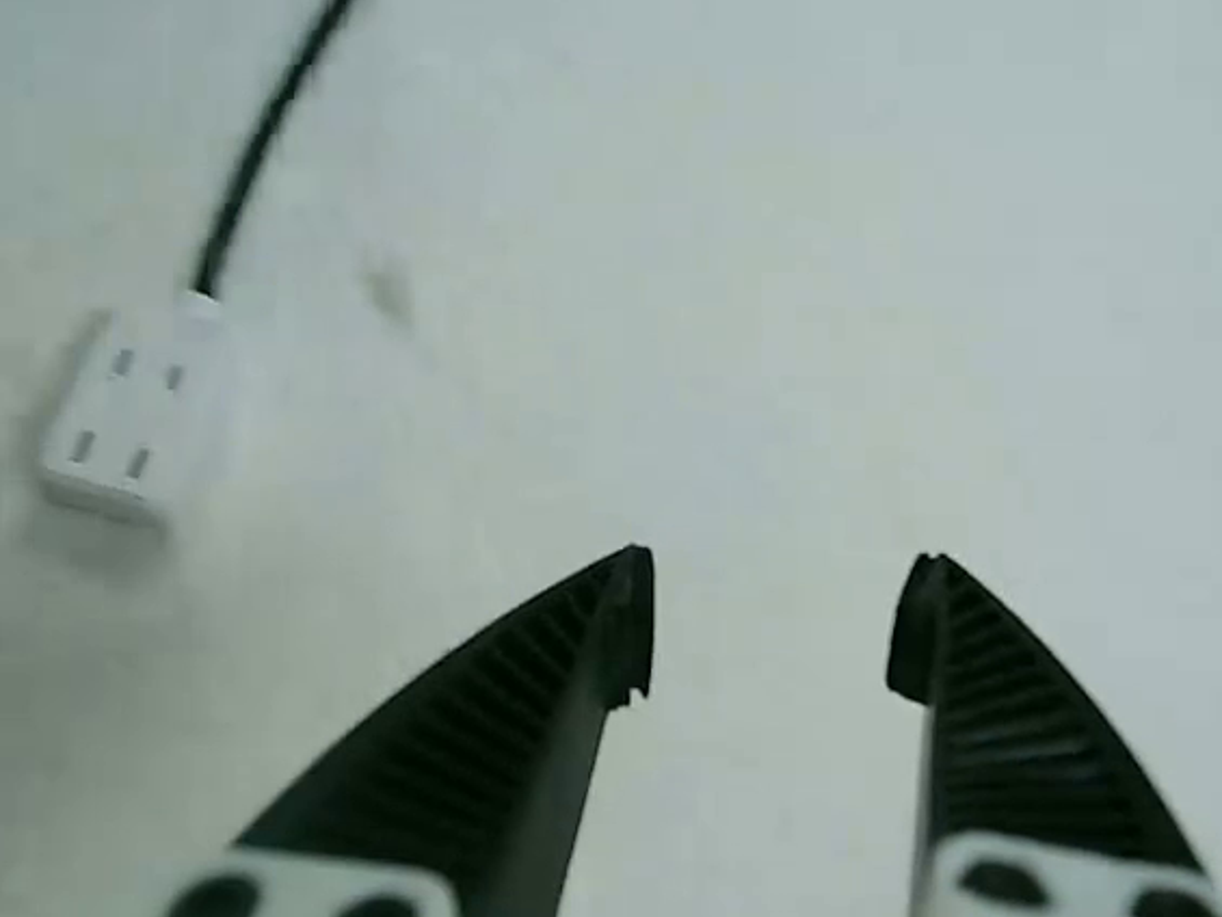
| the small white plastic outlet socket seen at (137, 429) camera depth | 22.7 cm. |
